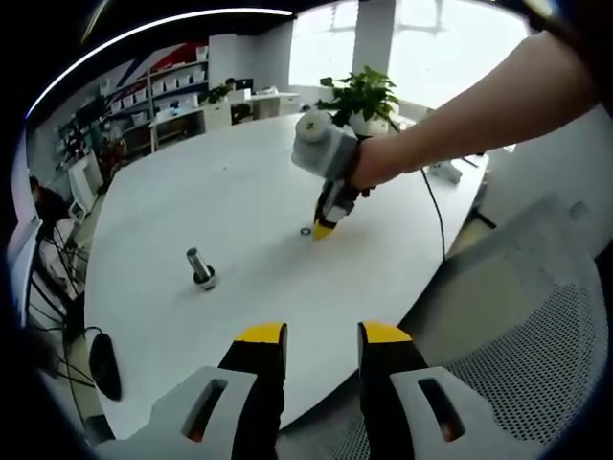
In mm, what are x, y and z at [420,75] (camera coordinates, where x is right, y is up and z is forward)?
(1228, 1946, 1675)

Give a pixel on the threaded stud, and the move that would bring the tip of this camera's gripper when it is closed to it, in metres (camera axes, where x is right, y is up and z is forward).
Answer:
(199, 266), offset (-0.161, 0.006, 0.116)

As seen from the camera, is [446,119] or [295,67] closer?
[446,119]

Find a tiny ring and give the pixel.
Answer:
(306, 230)

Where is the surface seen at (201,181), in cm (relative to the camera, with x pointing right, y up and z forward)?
(-33.4, 14.9, 49.1)

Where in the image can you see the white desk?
[238,182]

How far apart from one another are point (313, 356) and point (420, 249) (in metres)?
0.268

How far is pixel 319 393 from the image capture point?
0.581 ft

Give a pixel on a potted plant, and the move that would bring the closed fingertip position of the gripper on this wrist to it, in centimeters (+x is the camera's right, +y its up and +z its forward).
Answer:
(363, 97), offset (19.8, 65.9, 61.3)

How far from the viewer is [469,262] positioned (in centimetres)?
28.1

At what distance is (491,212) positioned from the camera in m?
1.762

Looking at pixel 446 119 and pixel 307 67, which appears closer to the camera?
pixel 446 119

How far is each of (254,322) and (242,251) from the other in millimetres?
129

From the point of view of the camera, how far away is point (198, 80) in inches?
121.35

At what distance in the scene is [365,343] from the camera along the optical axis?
87mm

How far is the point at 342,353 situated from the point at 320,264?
0.142 metres

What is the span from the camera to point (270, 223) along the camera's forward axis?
0.376 metres

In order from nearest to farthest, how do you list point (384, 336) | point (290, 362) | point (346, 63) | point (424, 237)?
point (384, 336) < point (290, 362) < point (424, 237) < point (346, 63)

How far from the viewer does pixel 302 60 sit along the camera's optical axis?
278.3cm

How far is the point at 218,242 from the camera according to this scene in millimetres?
332

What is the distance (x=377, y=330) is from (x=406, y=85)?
2.847m

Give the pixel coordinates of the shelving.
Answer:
(159, 91)

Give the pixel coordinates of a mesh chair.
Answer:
(522, 345)
